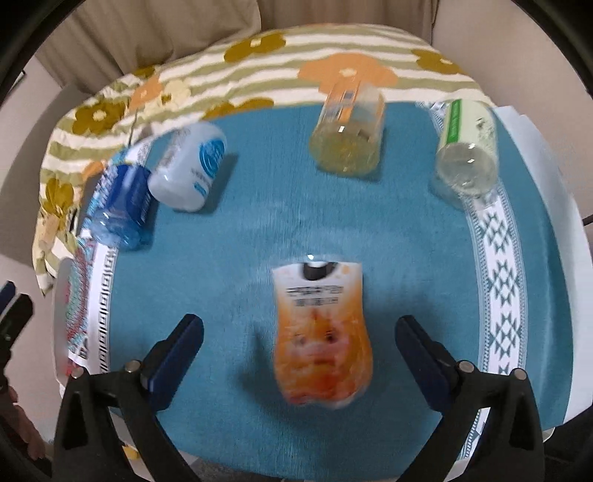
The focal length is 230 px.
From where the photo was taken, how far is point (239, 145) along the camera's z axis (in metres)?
0.230

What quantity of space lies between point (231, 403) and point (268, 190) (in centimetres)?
19.2

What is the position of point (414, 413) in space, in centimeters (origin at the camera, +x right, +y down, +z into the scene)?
(9.5, 12.8, 13.0)

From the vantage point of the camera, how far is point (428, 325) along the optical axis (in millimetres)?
150

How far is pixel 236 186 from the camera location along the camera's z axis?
21.3 centimetres

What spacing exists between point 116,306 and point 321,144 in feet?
0.907

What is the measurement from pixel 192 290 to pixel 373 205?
6.92 inches

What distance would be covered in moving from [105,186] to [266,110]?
0.211 m

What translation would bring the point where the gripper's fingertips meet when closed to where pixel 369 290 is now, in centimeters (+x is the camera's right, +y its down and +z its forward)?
(5.4, -0.8, 3.7)

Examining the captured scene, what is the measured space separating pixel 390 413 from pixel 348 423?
3.4cm

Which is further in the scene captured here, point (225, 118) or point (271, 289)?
point (225, 118)

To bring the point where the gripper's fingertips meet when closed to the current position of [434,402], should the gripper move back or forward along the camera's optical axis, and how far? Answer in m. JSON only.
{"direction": "back", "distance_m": 0.067}

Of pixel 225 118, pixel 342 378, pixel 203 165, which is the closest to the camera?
pixel 342 378

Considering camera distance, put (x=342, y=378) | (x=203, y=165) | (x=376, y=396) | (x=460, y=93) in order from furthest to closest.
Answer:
1. (x=460, y=93)
2. (x=203, y=165)
3. (x=376, y=396)
4. (x=342, y=378)

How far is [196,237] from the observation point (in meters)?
0.204

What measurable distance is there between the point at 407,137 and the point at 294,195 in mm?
141

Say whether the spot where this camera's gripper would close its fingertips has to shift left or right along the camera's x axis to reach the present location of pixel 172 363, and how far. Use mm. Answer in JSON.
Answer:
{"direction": "left", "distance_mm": 50}

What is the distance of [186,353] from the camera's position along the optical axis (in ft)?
0.284

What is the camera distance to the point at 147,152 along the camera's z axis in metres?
0.266

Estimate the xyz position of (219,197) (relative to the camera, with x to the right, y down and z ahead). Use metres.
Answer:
(-0.076, -0.055, 0.213)

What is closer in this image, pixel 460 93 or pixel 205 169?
pixel 205 169

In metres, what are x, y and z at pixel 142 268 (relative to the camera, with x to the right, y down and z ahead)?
(-0.168, 0.017, 0.207)

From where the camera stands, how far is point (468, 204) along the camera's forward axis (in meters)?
0.170

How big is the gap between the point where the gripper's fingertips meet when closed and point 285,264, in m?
0.061

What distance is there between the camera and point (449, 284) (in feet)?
0.511

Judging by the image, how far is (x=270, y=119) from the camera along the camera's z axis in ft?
0.777

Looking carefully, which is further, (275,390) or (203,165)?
(203,165)
